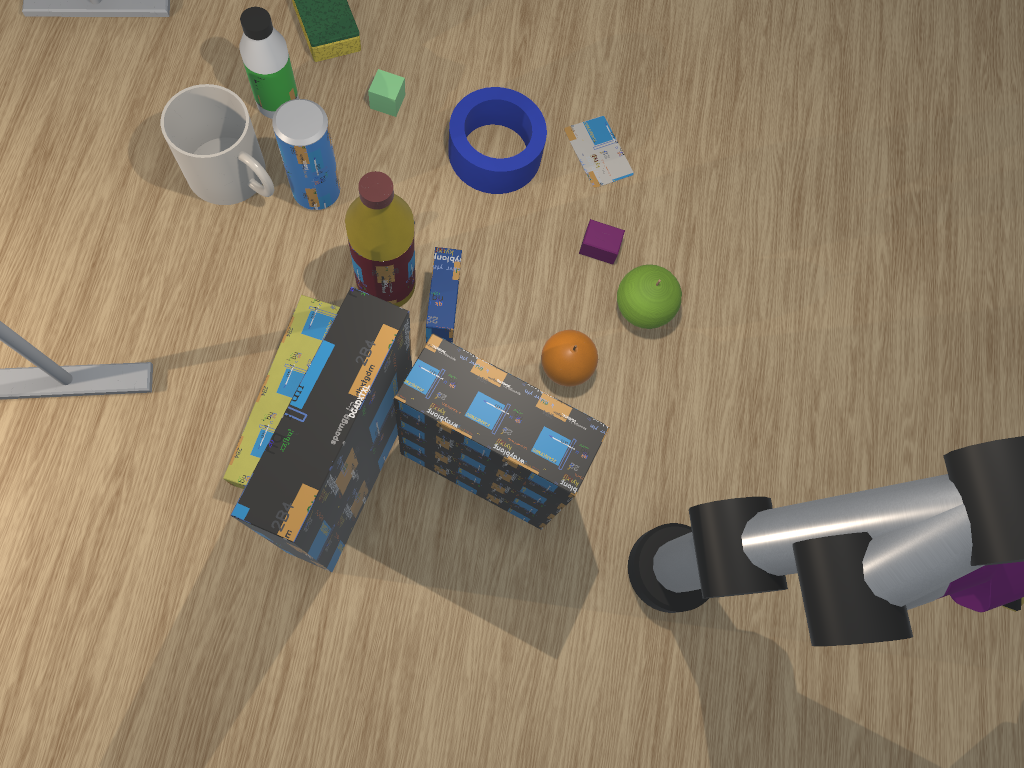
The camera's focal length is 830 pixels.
Identify the one closer to the camera: the card at <598, 151> or the box at <443, 293>. -> The box.
Judge whether point <963, 518> lies more than 1300 mm away from the camera. -> Nope.
Which is the closer of the two, point <1018, 605> or point <2, 25>? -> Point <1018, 605>.
From where this photo was taken, how far away is point <453, 611> in millimeters? -> 816 mm.
Point <1016, 445> closer than point <37, 536>? -> Yep.
Estimate depth: point <510, 413>. (Unit: millimeters) -> 668 mm.
